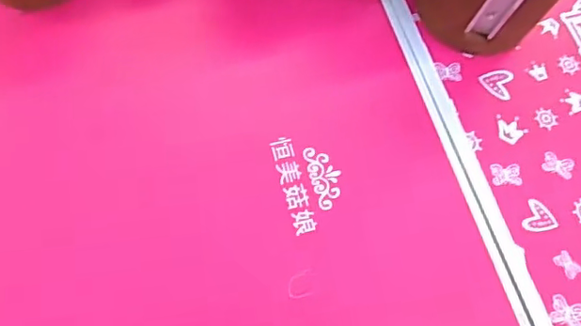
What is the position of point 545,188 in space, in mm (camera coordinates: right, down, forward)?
(151, 13, 352)

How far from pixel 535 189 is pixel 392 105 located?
0.318 feet

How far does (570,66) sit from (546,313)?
16.1 centimetres

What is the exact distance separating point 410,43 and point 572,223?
0.474ft

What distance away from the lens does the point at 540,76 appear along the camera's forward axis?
0.376m

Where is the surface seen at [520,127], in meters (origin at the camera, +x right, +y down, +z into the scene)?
(0.143, -0.024, 0.363)

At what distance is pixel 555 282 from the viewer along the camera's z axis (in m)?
0.333

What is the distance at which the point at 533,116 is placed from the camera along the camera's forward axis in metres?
0.368

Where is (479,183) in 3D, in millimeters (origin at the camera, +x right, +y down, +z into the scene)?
(112, 11, 349)

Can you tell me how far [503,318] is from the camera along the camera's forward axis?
33.0 cm

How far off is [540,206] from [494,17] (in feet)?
0.378

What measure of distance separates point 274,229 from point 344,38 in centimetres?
13.6

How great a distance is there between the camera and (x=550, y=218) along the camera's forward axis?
0.345m

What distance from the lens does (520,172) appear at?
1.162ft

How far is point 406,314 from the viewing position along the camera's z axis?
0.345m

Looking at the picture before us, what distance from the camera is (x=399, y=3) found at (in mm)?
385

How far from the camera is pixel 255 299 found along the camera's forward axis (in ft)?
1.256
